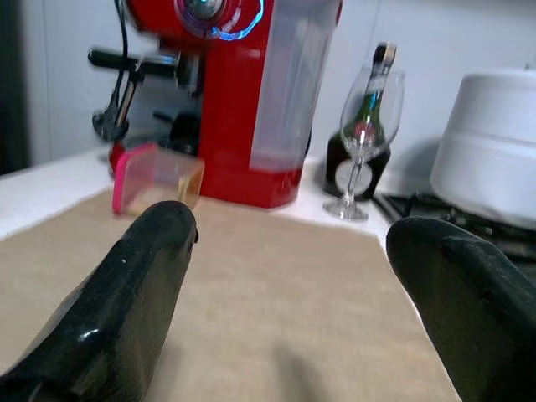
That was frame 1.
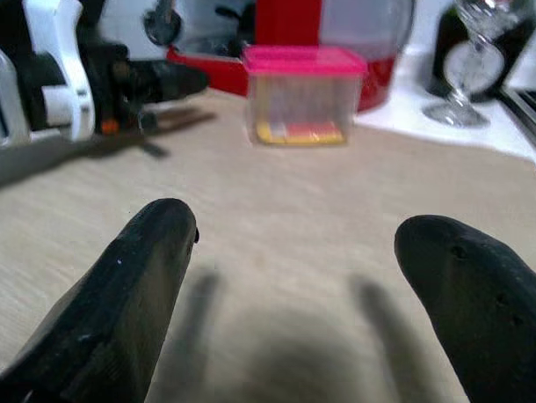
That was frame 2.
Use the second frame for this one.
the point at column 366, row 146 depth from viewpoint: 29.9 cm
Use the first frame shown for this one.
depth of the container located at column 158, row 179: 33.5 cm
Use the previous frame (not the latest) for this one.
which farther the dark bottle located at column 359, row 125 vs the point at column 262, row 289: the dark bottle located at column 359, row 125
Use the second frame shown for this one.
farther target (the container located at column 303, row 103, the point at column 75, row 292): the container located at column 303, row 103
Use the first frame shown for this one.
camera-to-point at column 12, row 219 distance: 30.3 cm
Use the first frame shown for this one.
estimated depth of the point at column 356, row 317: 25.1 cm
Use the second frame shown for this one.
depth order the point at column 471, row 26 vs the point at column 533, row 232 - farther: the point at column 471, row 26
